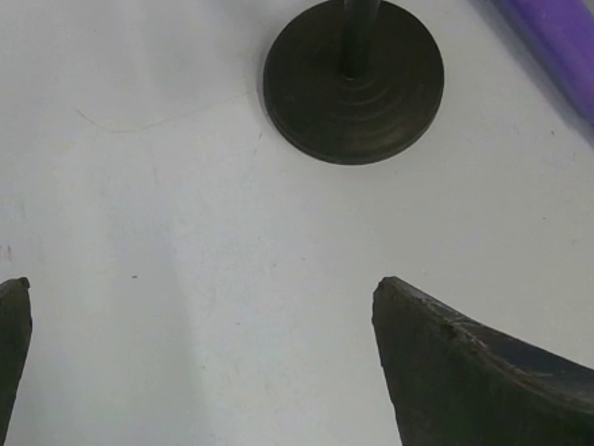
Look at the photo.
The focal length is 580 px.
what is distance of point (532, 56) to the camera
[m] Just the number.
0.376

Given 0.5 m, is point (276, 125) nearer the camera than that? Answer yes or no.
Yes.

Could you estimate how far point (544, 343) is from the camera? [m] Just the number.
0.335

